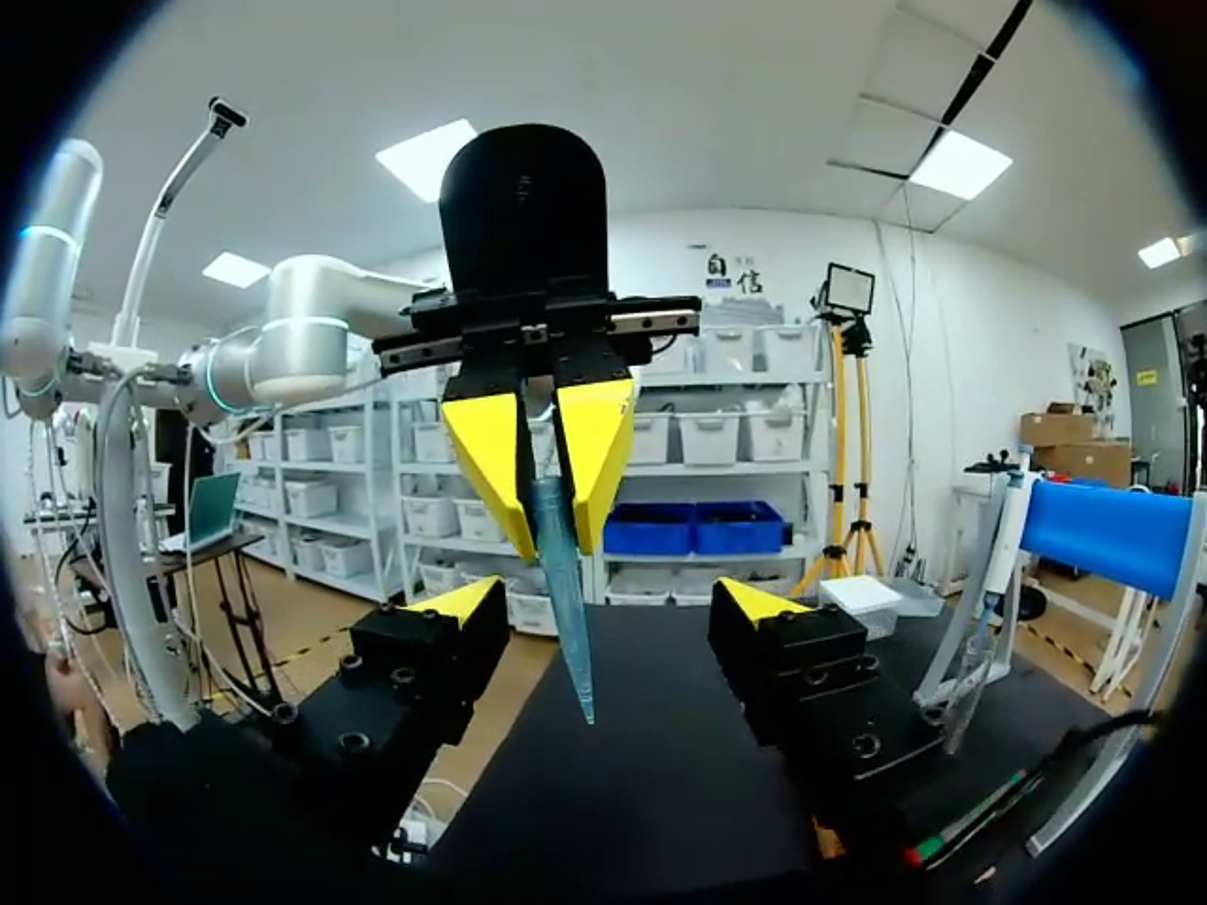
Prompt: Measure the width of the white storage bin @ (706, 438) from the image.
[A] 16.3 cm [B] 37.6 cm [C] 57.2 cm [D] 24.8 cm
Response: D

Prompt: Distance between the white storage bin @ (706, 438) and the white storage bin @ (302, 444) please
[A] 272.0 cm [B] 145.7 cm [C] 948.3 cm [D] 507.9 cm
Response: A

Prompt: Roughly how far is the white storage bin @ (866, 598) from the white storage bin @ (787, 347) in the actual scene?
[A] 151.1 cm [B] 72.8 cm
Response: A

